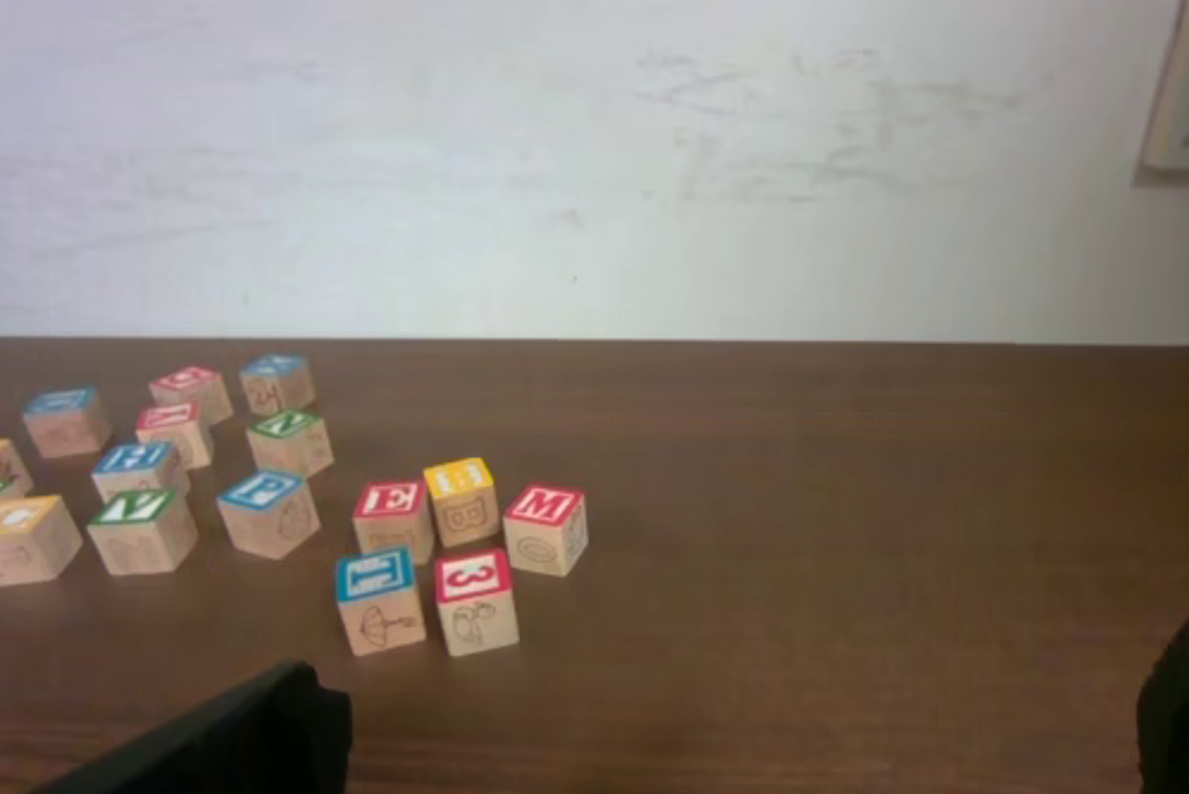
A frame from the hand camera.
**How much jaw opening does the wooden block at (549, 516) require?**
The span of the wooden block at (549, 516) from edge to edge is 4 centimetres.

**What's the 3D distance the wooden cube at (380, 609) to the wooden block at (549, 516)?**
The straight-line distance between the wooden cube at (380, 609) and the wooden block at (549, 516) is 8 centimetres.

